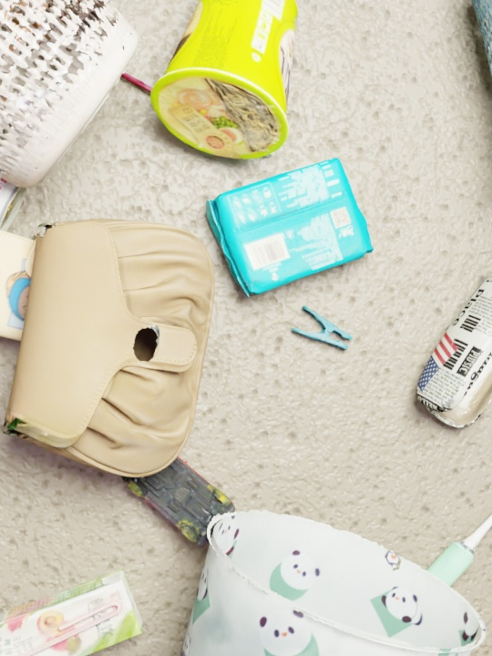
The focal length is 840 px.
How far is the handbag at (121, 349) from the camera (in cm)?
66.2
